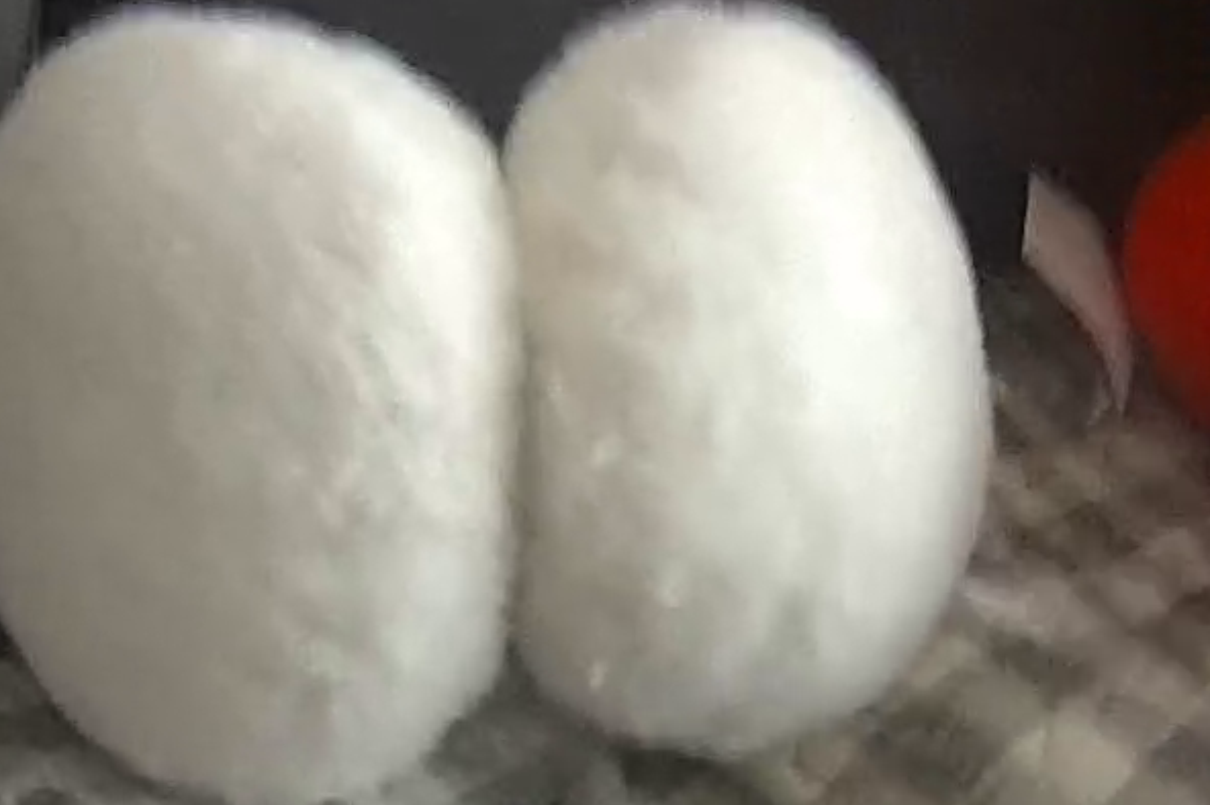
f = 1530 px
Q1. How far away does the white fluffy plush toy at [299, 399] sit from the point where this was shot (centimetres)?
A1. 17.8cm

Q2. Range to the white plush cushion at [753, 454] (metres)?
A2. 0.190m

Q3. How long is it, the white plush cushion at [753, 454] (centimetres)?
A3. 10.6cm

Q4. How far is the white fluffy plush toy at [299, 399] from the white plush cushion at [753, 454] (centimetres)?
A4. 5.6cm

